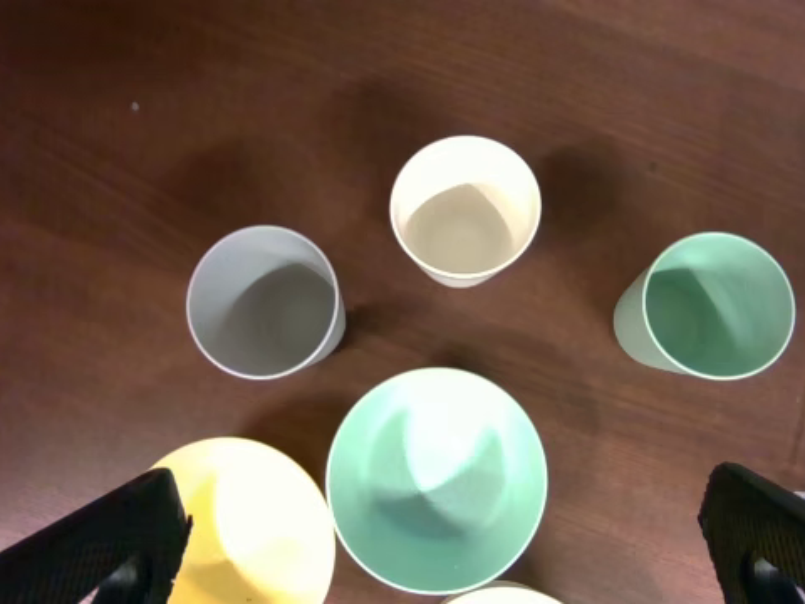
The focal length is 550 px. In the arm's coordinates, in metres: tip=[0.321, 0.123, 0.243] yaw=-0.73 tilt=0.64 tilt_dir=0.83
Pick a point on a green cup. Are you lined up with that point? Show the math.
Green cup: pixel (438, 472)
Where the gripper would land, going straight down: (445, 429)
Error right in the picture ≈ -0.004 m
Error up in the picture ≈ -0.027 m
Picture right, in the arm's axes = (cos(yaw), sin(yaw)) = (cos(-0.73), sin(-0.73)) = (0.745, -0.667)
Picture up, in the arm's axes = (-sin(yaw), cos(yaw)) = (0.667, 0.745)
Move = error right · picture right + error up · picture up = -0.004 · (0.745, -0.667) + (-0.027) · (0.667, 0.745) = (-0.021, -0.017) m
Target = tip + move = (0.321, 0.123) + (-0.021, -0.017) = (0.300, 0.106) m
Distance to move = √((-0.021)² + (-0.017)²) = 0.027 m
Lined up (within 0.02 m)? 0.027 ≥ 0.02, so no
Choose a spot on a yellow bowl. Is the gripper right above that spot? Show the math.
Yellow bowl: pixel (259, 556)
Where the gripper would land, going straight down: (445, 429)
Error right in the picture ≈ -0.114 m
Error up in the picture ≈ -0.077 m
Picture right, in the arm's axes = (cos(yaw), sin(yaw)) = (cos(-0.73), sin(-0.73)) = (0.745, -0.667)
Picture up, in the arm's axes = (-sin(yaw), cos(yaw)) = (0.667, 0.745)
Move = error right · picture right + error up · picture up = -0.114 · (0.745, -0.667) + (-0.077) · (0.667, 0.745) = (-0.136, 0.019) m
Target = tip + move = (0.321, 0.123) + (-0.136, 0.019) = (0.185, 0.142) m
Distance to move = √((-0.136)² + 0.019²) = 0.137 m
Lined up (within 0.02 m)? 0.137 ≥ 0.02, so no
